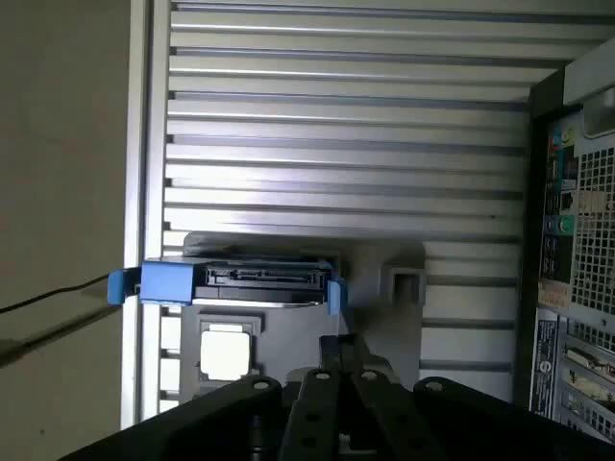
In camera coordinates, the spot at (45, 160) has a depth of 115.4 centimeters.
Comparing the spot at (223, 291) and the spot at (58, 341), the more distant object is the spot at (58, 341).
Between the spot at (76, 32) and the spot at (481, 169), the object deeper in the scene is the spot at (76, 32).
Between the spot at (335, 230) and the spot at (245, 290), the lens is nearest to the spot at (245, 290).
